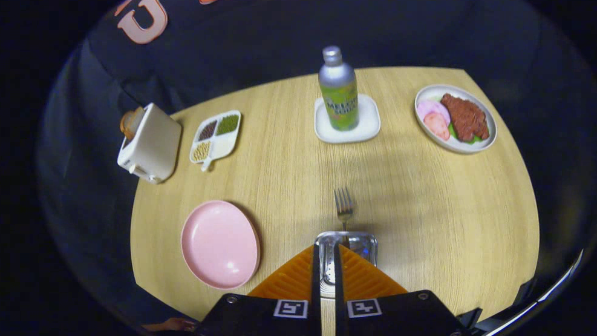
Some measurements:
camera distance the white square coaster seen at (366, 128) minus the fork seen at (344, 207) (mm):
53
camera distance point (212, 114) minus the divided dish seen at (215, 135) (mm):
88
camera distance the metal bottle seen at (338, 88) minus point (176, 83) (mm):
-427
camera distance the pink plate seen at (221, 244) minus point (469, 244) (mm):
141
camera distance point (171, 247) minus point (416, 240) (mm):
140
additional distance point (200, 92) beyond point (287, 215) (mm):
405
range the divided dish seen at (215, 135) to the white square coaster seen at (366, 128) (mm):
379
